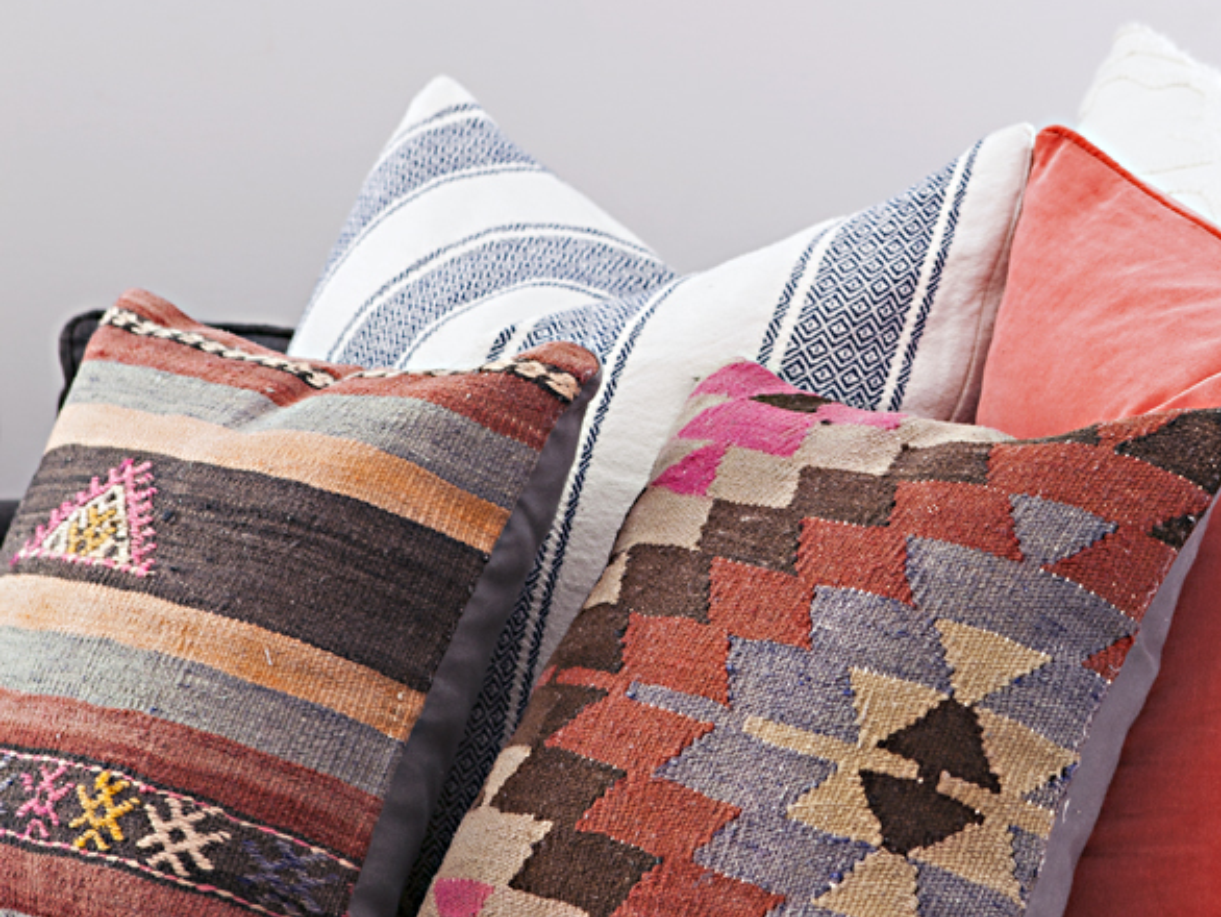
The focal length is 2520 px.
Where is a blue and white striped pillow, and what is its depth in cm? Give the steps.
Position in the image: (642, 324)
Endpoints: (301, 355), (1001, 265)
Size in pixels = √((1001 - 301)² + (355 - 265)²) = 706 px
Real size ≈ 47.5 cm
Depth = focal length · real size / size in pixels = 2520 · 47.5 / 706 = 169.5 cm
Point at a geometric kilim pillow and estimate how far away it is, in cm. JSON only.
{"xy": [819, 778], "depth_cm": 134.2}
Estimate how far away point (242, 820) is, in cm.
140.9
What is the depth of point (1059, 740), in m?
1.327
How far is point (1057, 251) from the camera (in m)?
1.639
